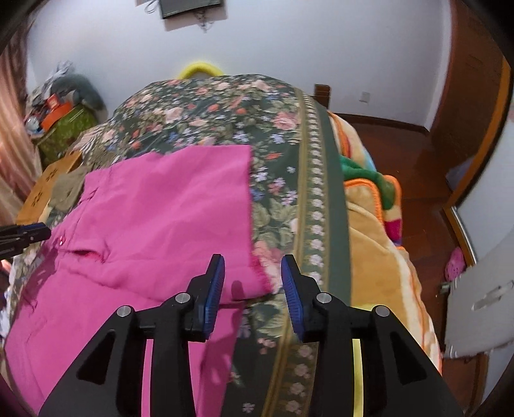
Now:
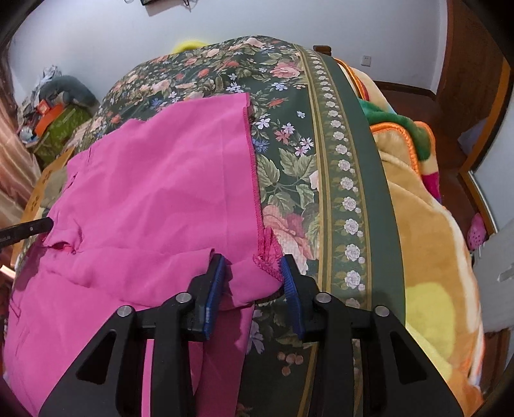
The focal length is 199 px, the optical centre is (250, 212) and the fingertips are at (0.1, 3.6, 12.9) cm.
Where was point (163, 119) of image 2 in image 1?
[180, 159]
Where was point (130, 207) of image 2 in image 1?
[153, 230]
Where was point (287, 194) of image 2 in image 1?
[273, 233]
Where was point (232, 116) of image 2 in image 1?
[237, 167]
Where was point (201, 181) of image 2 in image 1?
[211, 218]
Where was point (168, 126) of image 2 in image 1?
[185, 166]
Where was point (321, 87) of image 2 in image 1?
[311, 143]
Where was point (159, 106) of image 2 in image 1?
[175, 142]
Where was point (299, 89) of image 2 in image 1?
[293, 144]
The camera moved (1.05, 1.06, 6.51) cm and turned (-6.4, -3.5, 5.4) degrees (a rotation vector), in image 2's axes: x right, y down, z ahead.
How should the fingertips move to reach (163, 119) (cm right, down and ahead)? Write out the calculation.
Match in image 1: (180, 159)
Lens distortion: too large to triangulate
Depth by eye ≈ 19.9 cm
Right of the camera ≈ -10.3 cm
Down from the camera ≈ -11.0 cm
Offset = (right, down, depth) - fingertips = (-10.3, -11.0, 19.9) - (0.1, 3.6, 12.9) = (-10.4, -14.6, 7.0) cm
Would closing now pinch that exact spot? no
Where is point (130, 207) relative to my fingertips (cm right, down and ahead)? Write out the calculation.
Match in image 1: (153, 230)
Lens distortion: too large to triangulate
Depth by eye ≈ 15.4 cm
Right of the camera ≈ -10.7 cm
Down from the camera ≈ -0.5 cm
Offset = (right, down, depth) - fingertips = (-10.7, -0.5, 15.4) - (0.1, 3.6, 12.9) = (-10.8, -4.1, 2.5) cm
Would closing now pinch that exact spot? no
